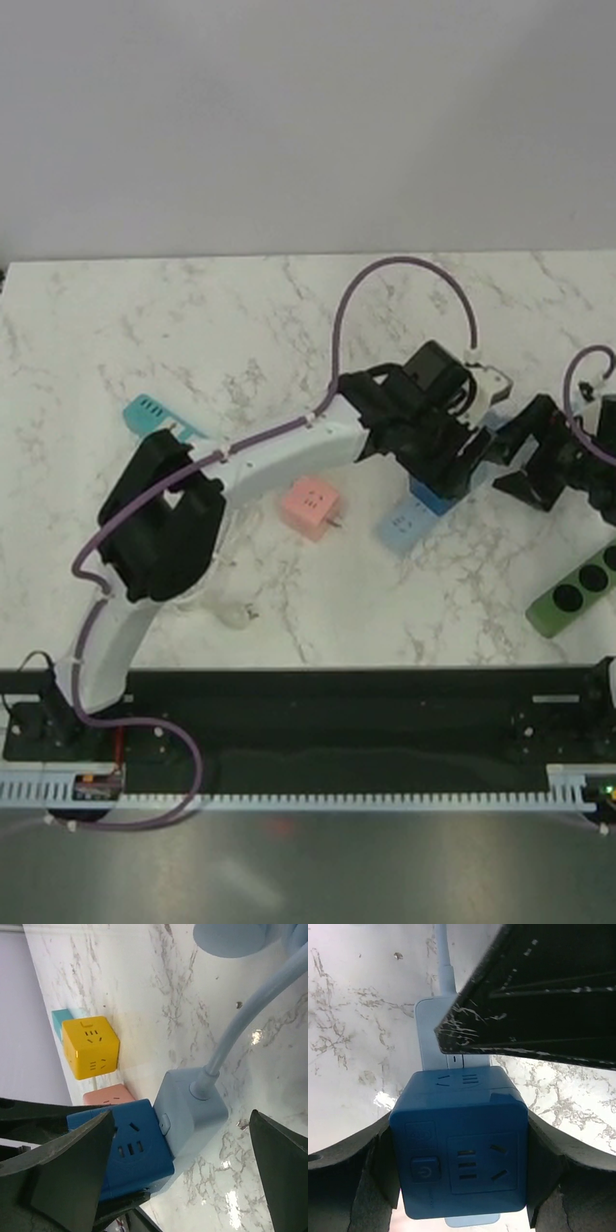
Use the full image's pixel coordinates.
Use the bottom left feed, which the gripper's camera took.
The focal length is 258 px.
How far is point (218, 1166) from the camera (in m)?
0.229
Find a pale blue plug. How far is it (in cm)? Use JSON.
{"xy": [189, 1111], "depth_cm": 15.0}
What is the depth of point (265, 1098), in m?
0.165
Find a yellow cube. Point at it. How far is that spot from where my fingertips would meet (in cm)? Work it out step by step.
Where the fingertips would meet: at (181, 1118), depth ≈ 14.9 cm
Yellow cube: at (92, 1055), depth ≈ 33.3 cm
Forward = object depth - fingertip depth = 33.3 - 14.9 = 18.4 cm
Right of the fingertips ≈ -11.8 cm
Down from the fingertips ≈ -5.5 cm
Distance = √(forward² + right² + down²) = √(18.4² + (-11.8)² + (-5.5)²) = 22.5 cm
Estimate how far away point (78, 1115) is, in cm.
16.9
